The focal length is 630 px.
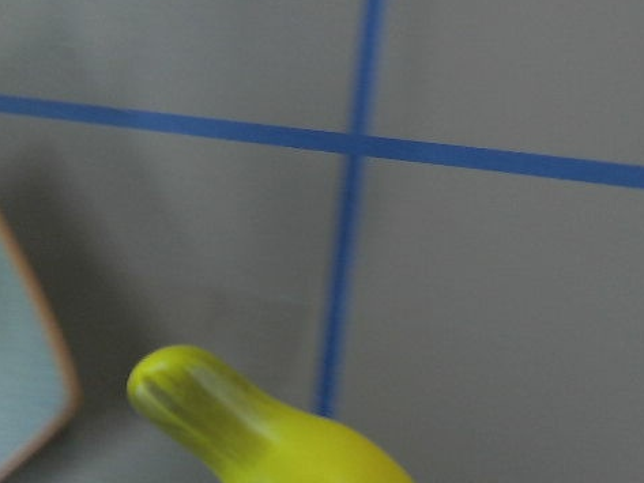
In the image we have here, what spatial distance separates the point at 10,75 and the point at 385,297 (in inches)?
10.34

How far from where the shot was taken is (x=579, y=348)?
27.9cm

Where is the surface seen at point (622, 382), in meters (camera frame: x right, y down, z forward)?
(0.131, 0.062, 0.273)

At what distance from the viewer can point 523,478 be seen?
0.925 feet

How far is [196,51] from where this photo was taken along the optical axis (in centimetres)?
34.6

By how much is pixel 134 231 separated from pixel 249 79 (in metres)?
0.105

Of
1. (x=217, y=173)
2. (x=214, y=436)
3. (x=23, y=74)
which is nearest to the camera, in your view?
(x=214, y=436)

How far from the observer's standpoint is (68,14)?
1.221 feet

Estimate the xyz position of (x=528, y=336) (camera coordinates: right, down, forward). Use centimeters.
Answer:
(9.4, 4.3, 28.6)

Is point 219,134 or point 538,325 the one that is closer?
point 538,325

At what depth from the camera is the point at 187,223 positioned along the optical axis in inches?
13.43

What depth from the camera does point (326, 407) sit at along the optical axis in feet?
1.021

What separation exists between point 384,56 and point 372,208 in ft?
0.247

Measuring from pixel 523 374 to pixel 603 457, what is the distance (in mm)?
48

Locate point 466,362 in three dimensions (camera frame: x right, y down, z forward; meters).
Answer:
(0.067, 0.057, 0.293)

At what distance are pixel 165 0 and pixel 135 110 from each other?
2.46 inches

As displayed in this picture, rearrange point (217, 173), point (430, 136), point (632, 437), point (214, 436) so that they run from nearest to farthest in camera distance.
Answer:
point (214, 436) → point (632, 437) → point (430, 136) → point (217, 173)

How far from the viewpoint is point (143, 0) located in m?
0.358

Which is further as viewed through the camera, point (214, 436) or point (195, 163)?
point (195, 163)

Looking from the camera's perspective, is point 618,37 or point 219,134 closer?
point 618,37

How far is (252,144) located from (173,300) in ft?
0.307

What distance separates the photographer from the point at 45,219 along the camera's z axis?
36.9cm

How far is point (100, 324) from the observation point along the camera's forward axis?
35.3 centimetres
